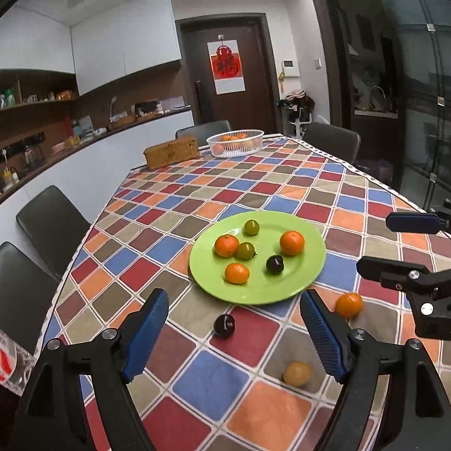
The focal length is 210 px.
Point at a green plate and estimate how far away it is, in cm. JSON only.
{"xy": [264, 287], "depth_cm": 28.5}
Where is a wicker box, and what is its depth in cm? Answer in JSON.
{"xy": [181, 149], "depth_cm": 90.6}
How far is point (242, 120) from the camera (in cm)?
222.2
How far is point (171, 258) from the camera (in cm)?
38.4
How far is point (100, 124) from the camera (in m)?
1.693
